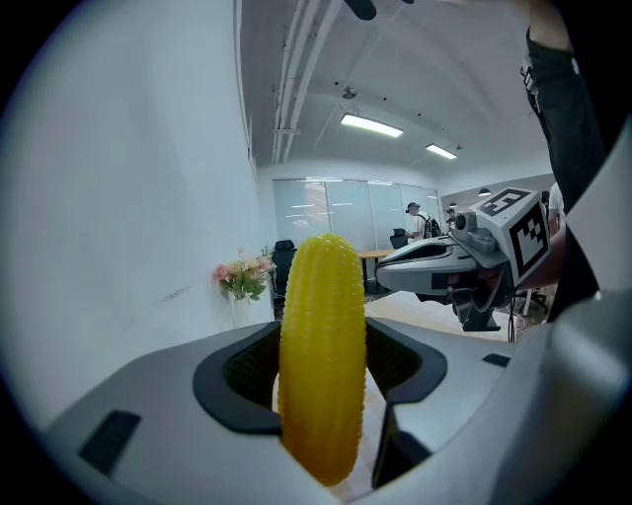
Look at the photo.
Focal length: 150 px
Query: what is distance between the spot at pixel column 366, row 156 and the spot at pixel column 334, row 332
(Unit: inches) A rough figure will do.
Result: roughly 155 inches
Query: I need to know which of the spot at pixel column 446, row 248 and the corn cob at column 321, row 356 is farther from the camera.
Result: My answer is the spot at pixel column 446, row 248.
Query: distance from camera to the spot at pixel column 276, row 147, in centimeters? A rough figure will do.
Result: I'd say 202 centimeters.
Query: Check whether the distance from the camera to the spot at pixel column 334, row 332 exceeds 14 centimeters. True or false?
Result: false
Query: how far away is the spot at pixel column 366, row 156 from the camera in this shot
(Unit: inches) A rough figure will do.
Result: 120 inches from the camera.
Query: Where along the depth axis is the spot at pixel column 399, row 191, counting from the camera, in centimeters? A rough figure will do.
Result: Around 337 centimeters.
